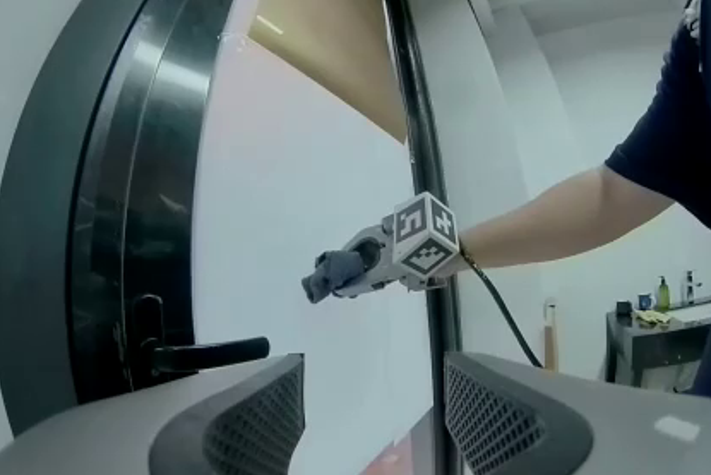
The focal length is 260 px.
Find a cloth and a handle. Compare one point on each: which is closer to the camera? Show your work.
Cloth: pixel (334, 270), depth: about 36.5 cm
Handle: pixel (204, 355), depth: about 20.9 cm
Depths: 20.9 < 36.5
Closer: handle
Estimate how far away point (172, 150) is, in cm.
24.2
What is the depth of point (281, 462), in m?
0.07
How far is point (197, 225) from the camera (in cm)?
27.9
